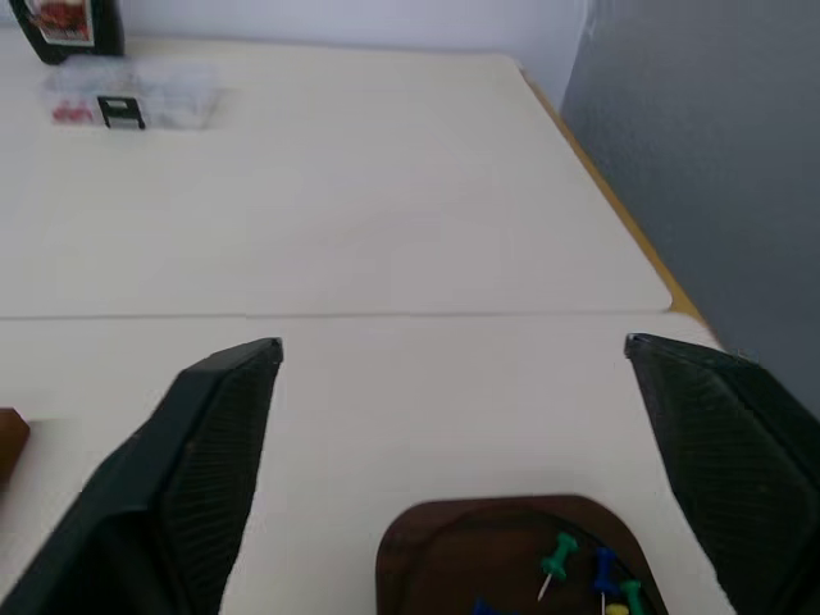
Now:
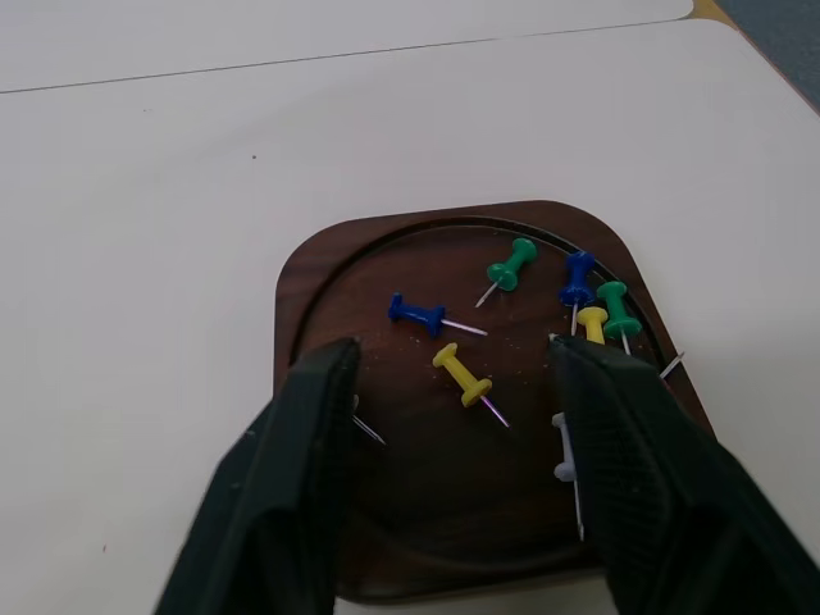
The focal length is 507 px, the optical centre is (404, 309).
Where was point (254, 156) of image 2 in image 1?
[346, 420]
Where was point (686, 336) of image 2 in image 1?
out of view
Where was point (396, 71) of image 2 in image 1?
[460, 346]
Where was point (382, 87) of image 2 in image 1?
[449, 362]
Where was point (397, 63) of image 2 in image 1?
[460, 338]
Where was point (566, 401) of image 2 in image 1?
on the gripper
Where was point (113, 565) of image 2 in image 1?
out of view
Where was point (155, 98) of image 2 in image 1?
hidden
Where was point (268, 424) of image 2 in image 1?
on the gripper
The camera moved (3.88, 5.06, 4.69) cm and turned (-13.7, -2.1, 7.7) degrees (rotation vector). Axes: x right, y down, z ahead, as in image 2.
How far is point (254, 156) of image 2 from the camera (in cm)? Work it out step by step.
In image 1: (346, 420)
Lens distortion: small
Corrected for the turn = (346, 420) rotated by (13.7, 2.1, -7.7) degrees = (373, 303)
Disparity in y = 303 − 156 = 147 px
Pixels from centre = 303 − 309 = -6 px
Depth = (focal length × move down − pixels from centre × move ahead) / disparity = (507 × 5.06 − (-6) × 4.69) / 147 = (2565.42 − (-28.14)) / 147 = 2593.56 / 147 = 17.6 cm
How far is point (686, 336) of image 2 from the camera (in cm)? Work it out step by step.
In image 1: out of view, so can't triangulate
Depth by eye ≈ 14.0 cm
